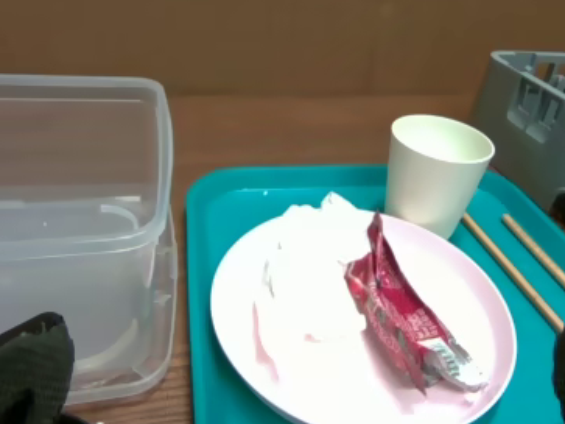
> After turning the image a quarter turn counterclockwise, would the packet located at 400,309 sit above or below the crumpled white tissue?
Above.
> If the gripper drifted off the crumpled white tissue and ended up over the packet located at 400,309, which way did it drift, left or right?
Right.
